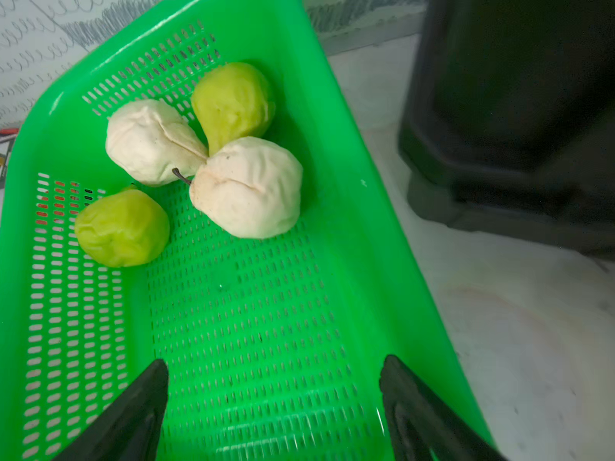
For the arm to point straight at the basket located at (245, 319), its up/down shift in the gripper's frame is 7.3 centimetres down.
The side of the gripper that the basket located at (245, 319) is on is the left.
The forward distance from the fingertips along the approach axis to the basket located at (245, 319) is 9.6 centimetres.
